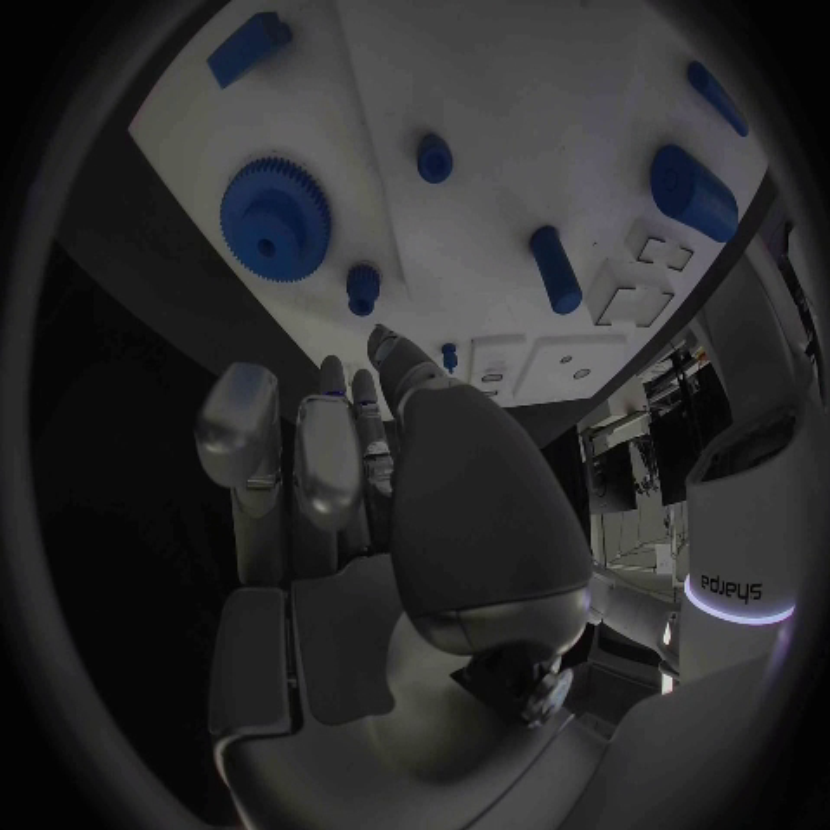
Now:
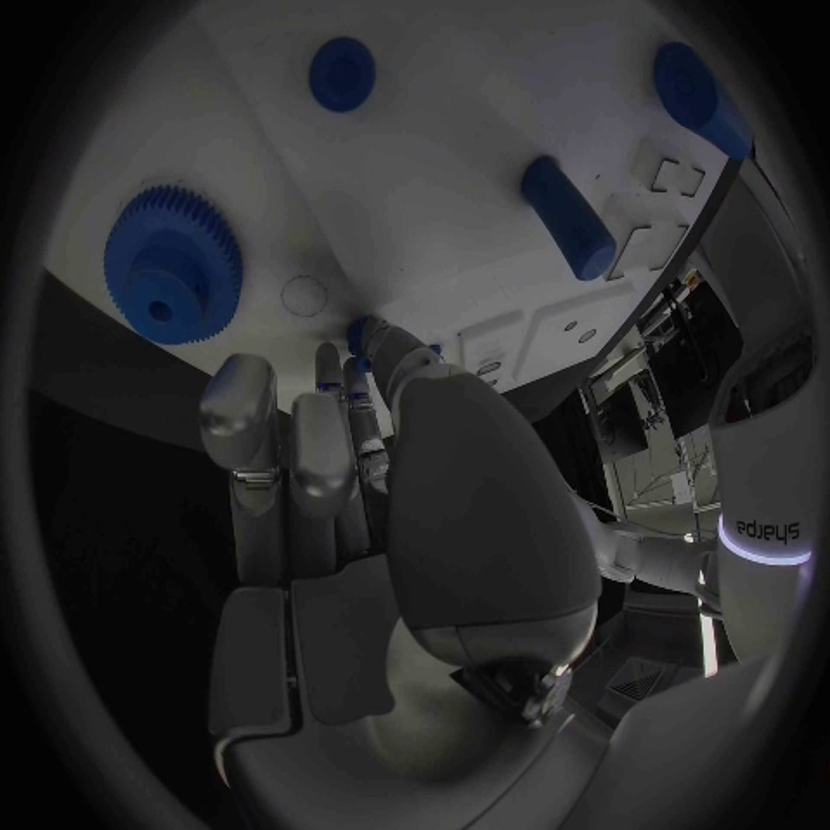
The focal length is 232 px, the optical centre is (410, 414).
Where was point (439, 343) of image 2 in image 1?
[455, 343]
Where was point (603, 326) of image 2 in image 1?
[597, 369]
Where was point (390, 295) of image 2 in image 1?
[427, 294]
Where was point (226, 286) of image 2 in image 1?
[318, 250]
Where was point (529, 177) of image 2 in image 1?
[535, 238]
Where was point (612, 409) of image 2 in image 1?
[607, 463]
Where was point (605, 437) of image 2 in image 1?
[597, 489]
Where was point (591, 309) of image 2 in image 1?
[585, 349]
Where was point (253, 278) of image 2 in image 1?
[334, 250]
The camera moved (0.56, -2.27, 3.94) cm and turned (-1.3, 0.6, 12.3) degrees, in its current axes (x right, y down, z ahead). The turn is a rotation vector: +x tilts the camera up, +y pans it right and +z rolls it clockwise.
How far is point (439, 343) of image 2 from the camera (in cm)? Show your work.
Match in image 1: (455, 343)
Lens distortion: too large to triangulate
Depth ~ 17.3 cm
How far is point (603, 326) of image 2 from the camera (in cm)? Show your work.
Match in image 1: (597, 369)
Lens distortion: too large to triangulate
Depth ~ 19.7 cm
